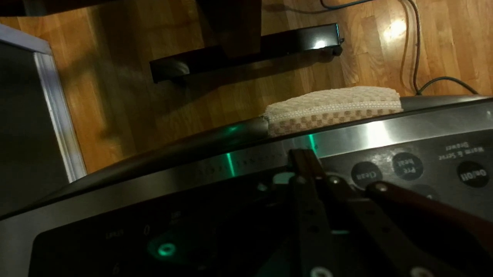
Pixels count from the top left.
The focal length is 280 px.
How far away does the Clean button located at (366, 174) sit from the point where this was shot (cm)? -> Around 17.6 centimetres.
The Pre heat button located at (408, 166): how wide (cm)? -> Around 1.8 centimetres.
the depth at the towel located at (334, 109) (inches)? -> Around 12.7 inches.
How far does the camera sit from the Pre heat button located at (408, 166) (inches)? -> Around 6.9 inches.
